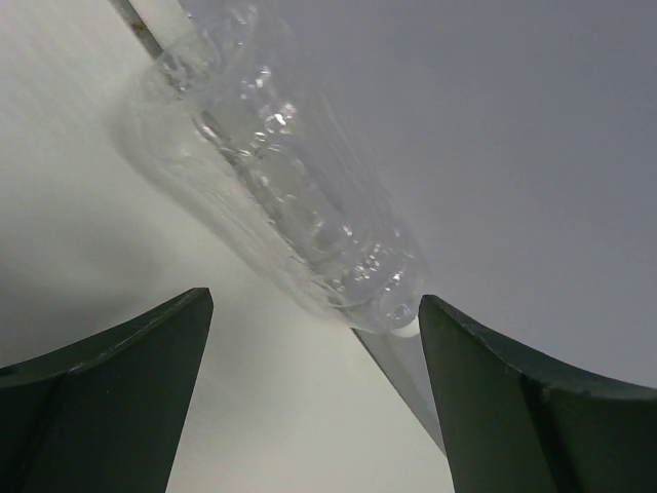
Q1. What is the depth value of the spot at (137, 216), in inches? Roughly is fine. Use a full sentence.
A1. The distance between the lens and the spot at (137, 216) is 6 in.

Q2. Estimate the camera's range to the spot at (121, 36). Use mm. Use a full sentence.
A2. The spot at (121, 36) is at a depth of 136 mm.

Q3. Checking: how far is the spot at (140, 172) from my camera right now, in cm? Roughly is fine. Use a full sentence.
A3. The spot at (140, 172) lies at roughly 15 cm from the camera.

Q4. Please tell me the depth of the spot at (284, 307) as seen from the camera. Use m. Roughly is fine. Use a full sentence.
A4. In this image, the depth of the spot at (284, 307) is roughly 0.21 m.

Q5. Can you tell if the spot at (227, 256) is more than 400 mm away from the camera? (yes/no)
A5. no

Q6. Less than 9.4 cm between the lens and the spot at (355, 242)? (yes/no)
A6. no

